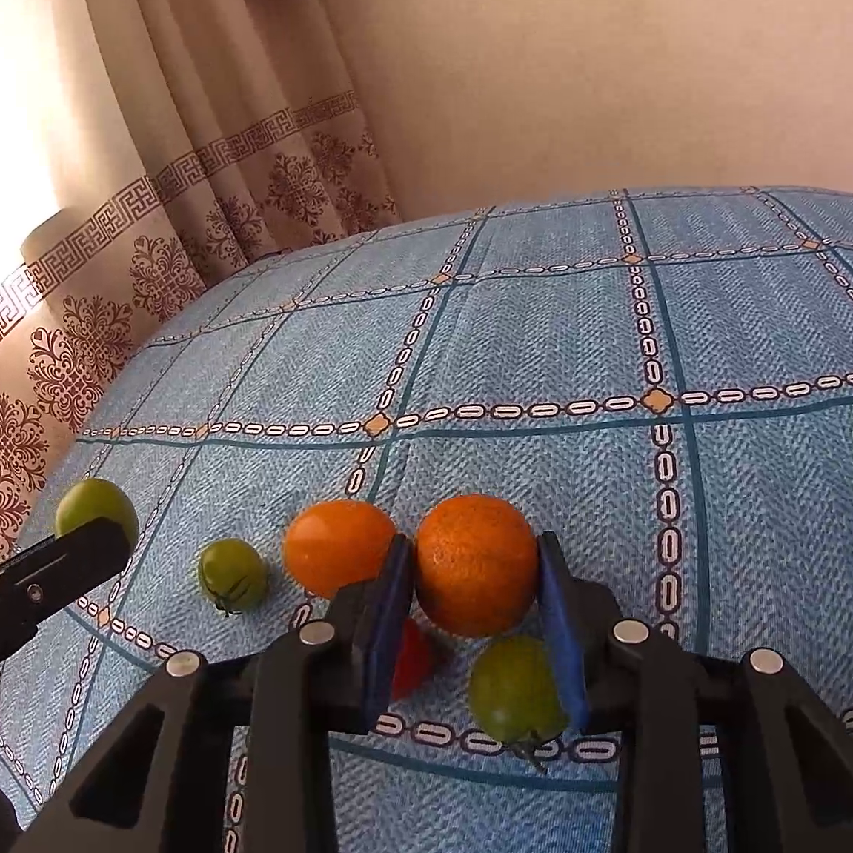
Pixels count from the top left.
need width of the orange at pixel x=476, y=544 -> 3.0 centimetres
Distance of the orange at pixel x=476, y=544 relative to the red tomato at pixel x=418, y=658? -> 4.4 centimetres
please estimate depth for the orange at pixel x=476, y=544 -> 11.0 centimetres
